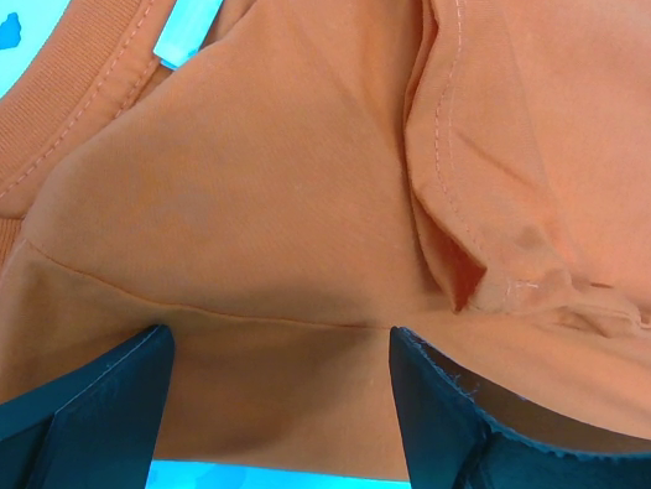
I want to know how far pixel (416, 134) is from the camera.
[1] 24.5 cm
[2] 16.0 cm
[3] 10.4 cm
[2]
What depth does the camera see pixel (295, 249) at?
[1] 30.4 cm
[2] 15.2 cm
[2]
I'd like to know which is nearer the camera: pixel (222, 29) or pixel (505, 269).
[1] pixel (505, 269)
[2] pixel (222, 29)
[2]
Measured from the camera, is pixel (327, 213) farther than pixel (66, 217)?
[1] No
[2] Yes
[2]
Please report the distance between the lens and pixel (113, 360).
[1] 33.7 cm
[2] 10.9 cm
[3] 59.3 cm
[4] 19.1 cm
[2]
